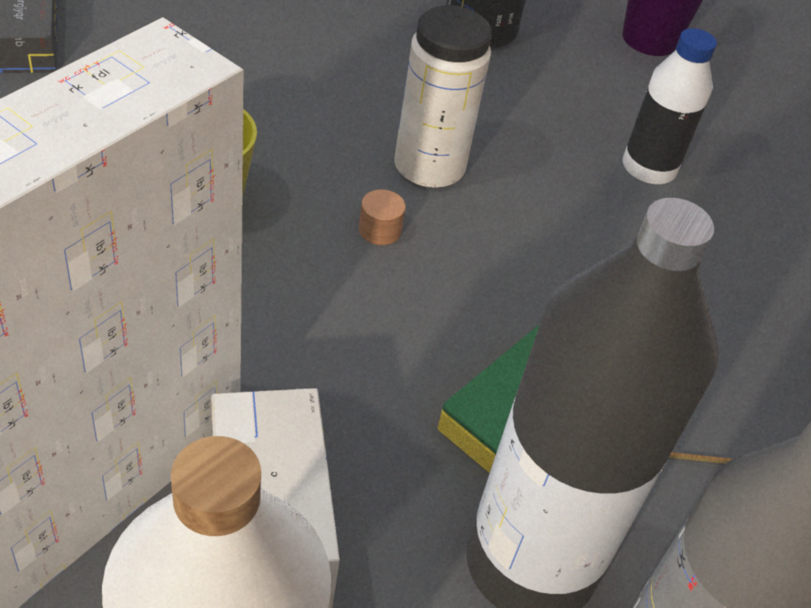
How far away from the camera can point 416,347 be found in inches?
31.95

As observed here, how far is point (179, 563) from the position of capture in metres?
0.375

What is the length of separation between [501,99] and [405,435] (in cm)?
40.1

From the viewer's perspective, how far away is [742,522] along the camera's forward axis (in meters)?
0.506

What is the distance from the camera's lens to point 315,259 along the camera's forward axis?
85.8 centimetres

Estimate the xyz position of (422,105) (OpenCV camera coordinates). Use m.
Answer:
(0.014, -0.159, 0.863)

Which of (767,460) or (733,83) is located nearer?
(767,460)

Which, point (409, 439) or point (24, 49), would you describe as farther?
point (24, 49)

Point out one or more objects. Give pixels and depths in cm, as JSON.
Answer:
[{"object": "jar", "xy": [442, 95], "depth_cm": 84.9}]

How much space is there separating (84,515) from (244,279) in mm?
250

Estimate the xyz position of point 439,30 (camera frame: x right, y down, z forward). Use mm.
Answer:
(26, -210, 830)

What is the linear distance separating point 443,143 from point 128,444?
38.1 centimetres

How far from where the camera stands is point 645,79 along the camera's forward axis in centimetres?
107.2

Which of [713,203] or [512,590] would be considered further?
[713,203]

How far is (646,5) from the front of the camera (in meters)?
1.059

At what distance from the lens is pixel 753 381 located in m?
0.830

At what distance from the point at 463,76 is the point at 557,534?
15.31 inches

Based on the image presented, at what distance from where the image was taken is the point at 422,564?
69.4cm
